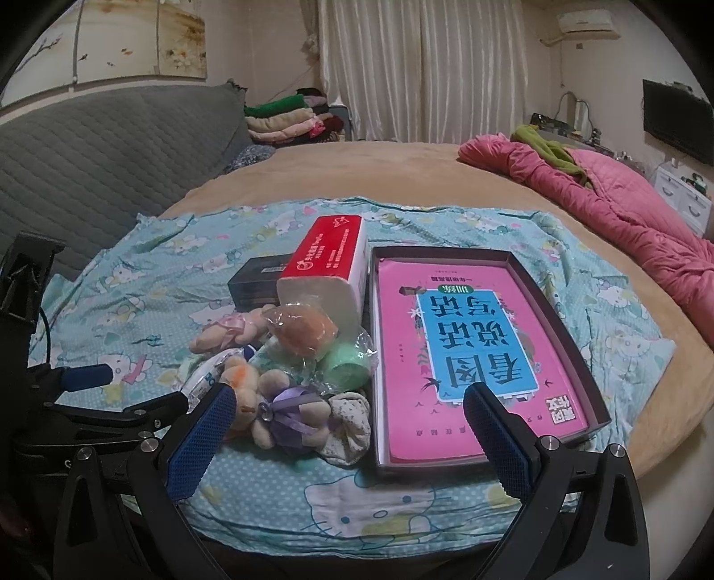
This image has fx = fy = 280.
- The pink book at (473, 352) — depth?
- 270mm
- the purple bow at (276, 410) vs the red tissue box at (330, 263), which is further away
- the red tissue box
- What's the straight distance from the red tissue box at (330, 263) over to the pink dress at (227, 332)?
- 119mm
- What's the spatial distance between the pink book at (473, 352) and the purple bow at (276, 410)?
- 205mm
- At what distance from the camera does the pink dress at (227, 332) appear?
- 239mm
